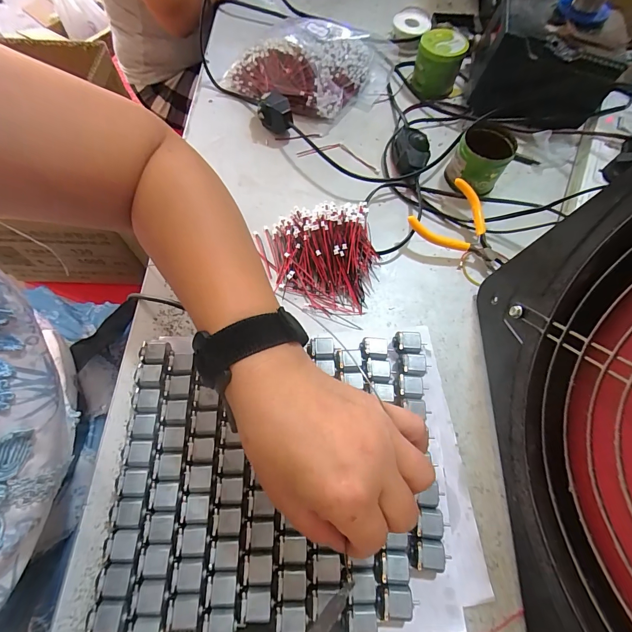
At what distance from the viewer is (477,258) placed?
0.355 meters

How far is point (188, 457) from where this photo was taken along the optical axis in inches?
10.13

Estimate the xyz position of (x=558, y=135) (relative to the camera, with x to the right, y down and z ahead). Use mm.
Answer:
(301, -224, 427)

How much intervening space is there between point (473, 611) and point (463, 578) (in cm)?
2.0

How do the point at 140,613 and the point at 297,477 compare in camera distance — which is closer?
the point at 297,477

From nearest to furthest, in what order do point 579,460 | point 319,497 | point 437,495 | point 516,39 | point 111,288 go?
point 319,497, point 579,460, point 437,495, point 516,39, point 111,288

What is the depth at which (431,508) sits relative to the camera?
253 millimetres

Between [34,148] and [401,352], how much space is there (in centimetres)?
27.9

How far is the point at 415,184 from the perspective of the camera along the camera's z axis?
1.248 feet

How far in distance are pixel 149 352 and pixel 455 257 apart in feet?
1.003

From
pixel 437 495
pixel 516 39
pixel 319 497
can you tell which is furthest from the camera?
pixel 516 39

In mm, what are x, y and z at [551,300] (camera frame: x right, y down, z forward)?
(170, -11, 249)

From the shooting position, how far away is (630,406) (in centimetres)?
18.6

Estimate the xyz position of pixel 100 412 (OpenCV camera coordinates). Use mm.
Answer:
(-228, 102, 363)

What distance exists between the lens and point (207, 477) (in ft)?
0.833

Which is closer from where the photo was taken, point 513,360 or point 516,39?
point 513,360

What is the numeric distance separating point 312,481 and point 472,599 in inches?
7.13

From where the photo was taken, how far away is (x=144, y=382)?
279 mm

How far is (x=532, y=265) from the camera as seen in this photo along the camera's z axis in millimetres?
272

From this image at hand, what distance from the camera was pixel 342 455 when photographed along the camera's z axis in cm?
17.1

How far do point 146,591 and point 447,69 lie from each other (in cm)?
58.8

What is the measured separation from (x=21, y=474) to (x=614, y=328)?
0.342 m

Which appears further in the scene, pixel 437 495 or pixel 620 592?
pixel 437 495
